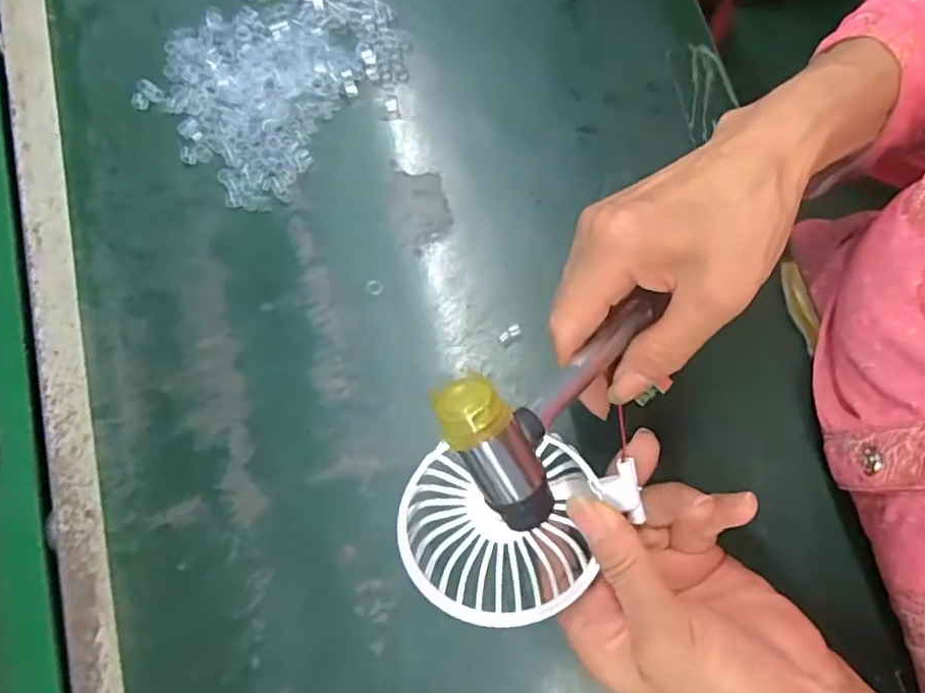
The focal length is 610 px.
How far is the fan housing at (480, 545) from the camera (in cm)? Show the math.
Endpoints: (395, 524), (641, 524)
Actual span ≈ 11.2 cm
Apparent span = 641 - 395 = 246 px
Distance from the camera = focal length · actual span / apparent span = 610 · 11.2 / 246 = 27.8 cm
